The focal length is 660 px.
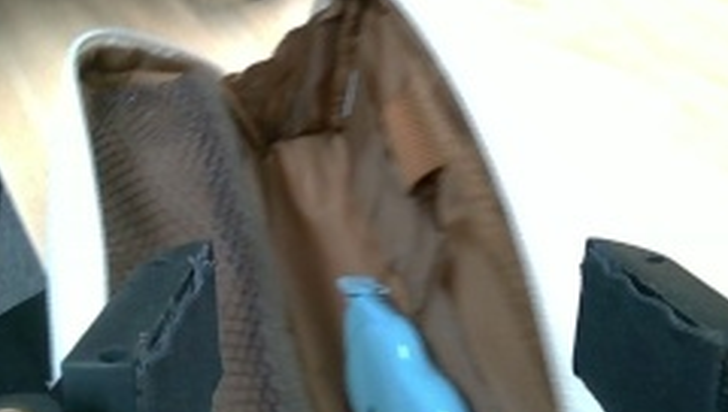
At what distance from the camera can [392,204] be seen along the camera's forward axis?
0.22 metres

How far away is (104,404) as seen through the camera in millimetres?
65

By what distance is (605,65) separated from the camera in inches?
11.85

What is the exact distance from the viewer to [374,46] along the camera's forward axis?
21.1 centimetres

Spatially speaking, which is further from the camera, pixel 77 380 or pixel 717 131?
pixel 717 131

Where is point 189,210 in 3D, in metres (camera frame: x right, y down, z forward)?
(-0.052, 0.001, 0.195)

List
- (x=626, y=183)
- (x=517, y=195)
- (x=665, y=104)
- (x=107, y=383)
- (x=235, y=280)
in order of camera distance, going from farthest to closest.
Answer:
(x=665, y=104) → (x=626, y=183) → (x=235, y=280) → (x=517, y=195) → (x=107, y=383)

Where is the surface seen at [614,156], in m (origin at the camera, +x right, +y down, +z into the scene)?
(0.102, -0.020, 0.274)

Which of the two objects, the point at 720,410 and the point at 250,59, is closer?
the point at 720,410

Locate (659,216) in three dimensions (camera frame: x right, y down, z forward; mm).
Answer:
(114, 4, 258)

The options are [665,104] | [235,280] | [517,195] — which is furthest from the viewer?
[665,104]

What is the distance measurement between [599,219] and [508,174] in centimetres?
13.4

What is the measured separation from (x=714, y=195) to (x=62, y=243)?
23.5cm

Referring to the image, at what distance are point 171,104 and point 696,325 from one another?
18.0cm

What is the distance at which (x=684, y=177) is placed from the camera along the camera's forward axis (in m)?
0.27

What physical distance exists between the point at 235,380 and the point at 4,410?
4.34 inches

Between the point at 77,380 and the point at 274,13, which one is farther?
the point at 274,13

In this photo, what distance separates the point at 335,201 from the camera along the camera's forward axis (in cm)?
26.2

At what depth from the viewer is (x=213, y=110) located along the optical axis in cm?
21.8

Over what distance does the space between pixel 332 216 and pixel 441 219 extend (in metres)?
0.09

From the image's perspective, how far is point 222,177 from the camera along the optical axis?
204mm

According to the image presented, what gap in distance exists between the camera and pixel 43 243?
258 millimetres

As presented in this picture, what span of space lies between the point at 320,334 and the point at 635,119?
0.16 metres
